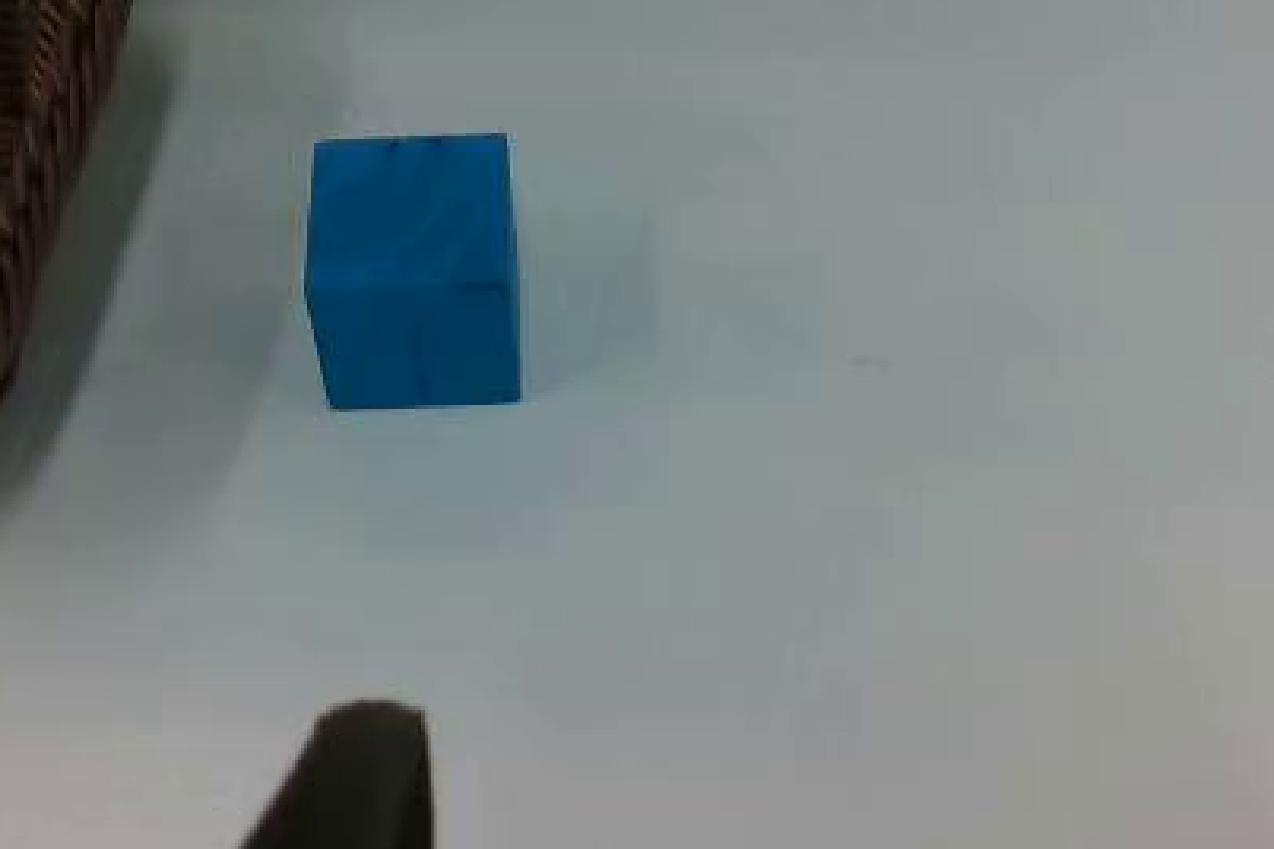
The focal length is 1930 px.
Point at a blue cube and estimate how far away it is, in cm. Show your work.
Pixel: (413, 229)
Opposite edges: (406, 141), (415, 404)
Span in pixels = √((415 − 406)² + (404 − 141)²) = 263 px
Real span ≈ 6.6 cm
Depth = focal length × real span ÷ span in pixels = 1930 × 6.6 ÷ 263 = 48.4 cm
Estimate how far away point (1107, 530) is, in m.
0.45
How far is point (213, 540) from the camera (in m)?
0.46
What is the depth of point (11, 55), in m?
0.54
